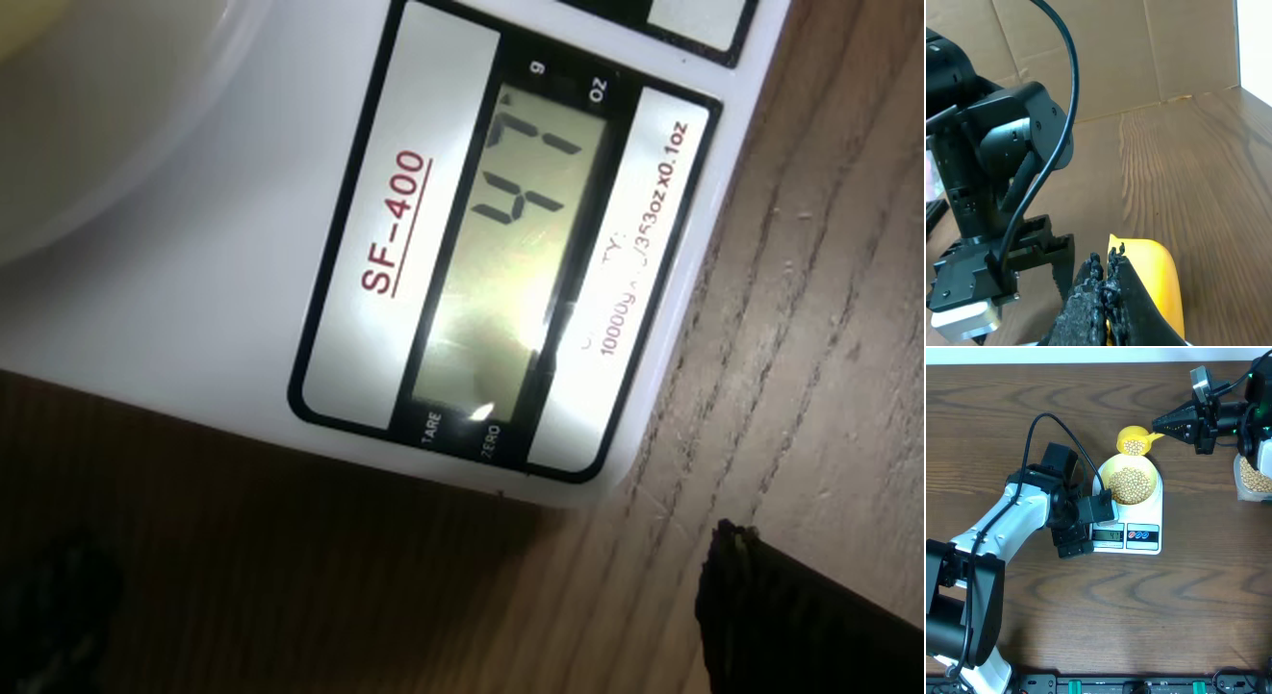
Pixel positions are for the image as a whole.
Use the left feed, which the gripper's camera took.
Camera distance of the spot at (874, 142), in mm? The photo places the spot at (874, 142) at a depth of 125 millimetres.
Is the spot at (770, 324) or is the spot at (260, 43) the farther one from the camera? Comparing the spot at (770, 324) with the spot at (260, 43), the object at greater depth is the spot at (770, 324).
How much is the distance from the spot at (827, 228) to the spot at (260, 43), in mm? The distance from the spot at (827, 228) to the spot at (260, 43) is 109 millimetres.
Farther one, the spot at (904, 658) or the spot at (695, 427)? From the camera's viewpoint, the farther of the spot at (904, 658) and the spot at (695, 427) is the spot at (695, 427).
